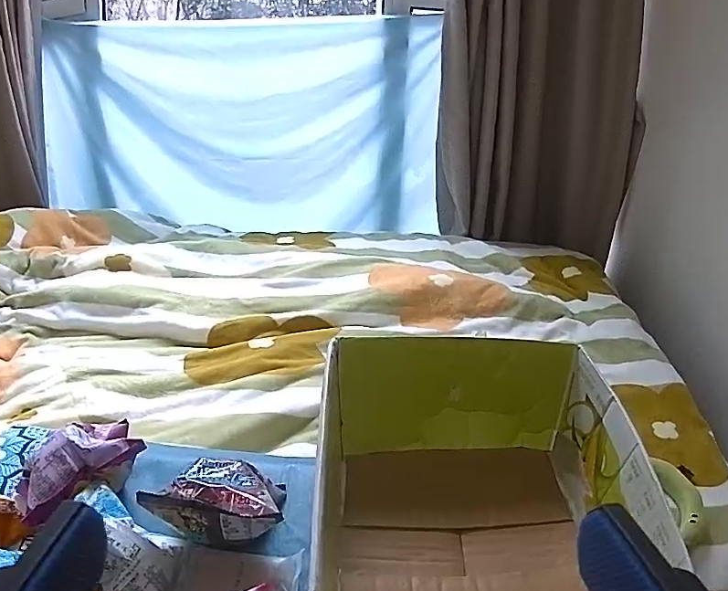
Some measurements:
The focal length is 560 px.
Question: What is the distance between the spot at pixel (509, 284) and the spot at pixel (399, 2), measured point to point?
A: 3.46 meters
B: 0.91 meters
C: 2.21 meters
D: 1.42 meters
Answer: B: 0.91 meters

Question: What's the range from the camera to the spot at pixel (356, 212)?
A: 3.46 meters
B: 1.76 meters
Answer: B: 1.76 meters

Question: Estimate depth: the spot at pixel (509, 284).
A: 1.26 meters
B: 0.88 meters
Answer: A: 1.26 meters

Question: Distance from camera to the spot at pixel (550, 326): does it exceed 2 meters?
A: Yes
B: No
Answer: B: No

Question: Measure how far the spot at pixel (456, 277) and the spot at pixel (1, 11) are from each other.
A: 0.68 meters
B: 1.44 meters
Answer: B: 1.44 meters

